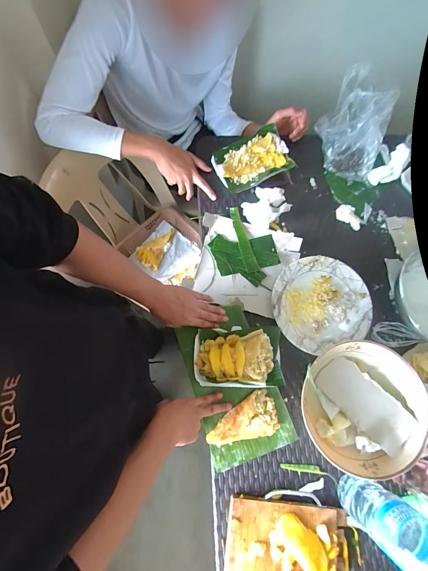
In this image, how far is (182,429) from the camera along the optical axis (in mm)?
473

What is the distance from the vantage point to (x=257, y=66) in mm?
933

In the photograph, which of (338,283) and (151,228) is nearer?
(338,283)

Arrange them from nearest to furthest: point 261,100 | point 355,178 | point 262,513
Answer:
point 262,513 < point 355,178 < point 261,100

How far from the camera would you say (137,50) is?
2.004ft

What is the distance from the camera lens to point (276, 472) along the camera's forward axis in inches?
22.05

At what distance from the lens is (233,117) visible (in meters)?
0.862

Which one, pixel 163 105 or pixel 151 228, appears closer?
pixel 163 105

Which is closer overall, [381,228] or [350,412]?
[350,412]

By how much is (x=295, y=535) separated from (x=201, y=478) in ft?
2.680

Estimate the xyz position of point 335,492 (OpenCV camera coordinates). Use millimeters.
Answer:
(234, 401, 542)

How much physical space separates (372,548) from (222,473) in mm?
304

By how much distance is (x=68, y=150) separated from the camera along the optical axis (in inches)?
25.89

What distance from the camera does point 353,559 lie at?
0.518 meters

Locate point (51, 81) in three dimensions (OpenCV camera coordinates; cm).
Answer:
(-34.6, -43.3, 59.7)

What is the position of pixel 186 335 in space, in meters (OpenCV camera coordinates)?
(-0.061, 0.112, 0.624)

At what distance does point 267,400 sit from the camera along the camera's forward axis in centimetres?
57.9

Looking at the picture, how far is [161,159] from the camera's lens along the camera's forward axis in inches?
25.95

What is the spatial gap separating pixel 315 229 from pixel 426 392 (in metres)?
0.406

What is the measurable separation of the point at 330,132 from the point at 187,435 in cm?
74.8

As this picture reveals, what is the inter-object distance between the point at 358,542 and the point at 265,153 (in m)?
0.837

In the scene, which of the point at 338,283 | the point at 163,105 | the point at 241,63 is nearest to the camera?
the point at 338,283

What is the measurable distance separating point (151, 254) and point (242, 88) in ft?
2.243
